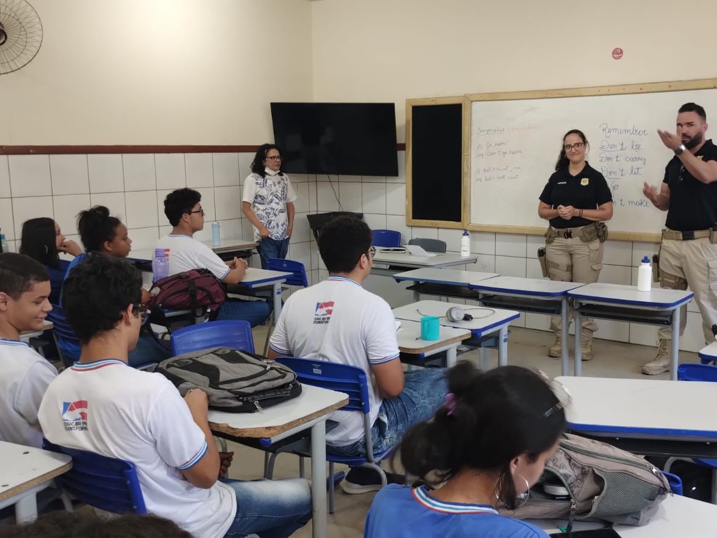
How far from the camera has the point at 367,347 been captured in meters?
2.67

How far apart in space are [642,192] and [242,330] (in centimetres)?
362

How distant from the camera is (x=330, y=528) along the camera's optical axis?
117 inches

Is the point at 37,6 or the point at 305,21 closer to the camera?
the point at 37,6

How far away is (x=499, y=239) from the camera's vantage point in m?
6.42

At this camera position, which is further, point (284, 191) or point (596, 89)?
point (284, 191)

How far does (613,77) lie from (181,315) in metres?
3.73

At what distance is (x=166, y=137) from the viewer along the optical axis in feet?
20.5

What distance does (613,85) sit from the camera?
555 cm

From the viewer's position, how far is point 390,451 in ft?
9.03

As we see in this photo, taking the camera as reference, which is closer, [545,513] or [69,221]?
[545,513]

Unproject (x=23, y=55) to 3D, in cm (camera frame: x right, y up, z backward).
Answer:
(-237, 151, -524)

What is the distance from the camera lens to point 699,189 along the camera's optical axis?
4488 mm

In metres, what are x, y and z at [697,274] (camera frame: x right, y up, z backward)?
(2.16, -0.04, -4.56)

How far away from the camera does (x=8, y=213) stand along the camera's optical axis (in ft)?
17.1

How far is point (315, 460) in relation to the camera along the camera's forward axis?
2266mm

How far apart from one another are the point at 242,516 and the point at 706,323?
3.74 m

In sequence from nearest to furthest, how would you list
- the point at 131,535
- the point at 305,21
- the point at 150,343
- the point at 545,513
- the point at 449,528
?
the point at 131,535
the point at 449,528
the point at 545,513
the point at 150,343
the point at 305,21

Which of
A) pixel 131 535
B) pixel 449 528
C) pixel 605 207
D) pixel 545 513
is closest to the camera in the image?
pixel 131 535

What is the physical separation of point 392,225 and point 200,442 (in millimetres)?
5417

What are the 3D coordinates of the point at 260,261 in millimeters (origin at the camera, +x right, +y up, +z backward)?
(-913, 70, -6850)

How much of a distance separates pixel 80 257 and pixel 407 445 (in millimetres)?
3231

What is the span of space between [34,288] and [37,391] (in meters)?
0.39
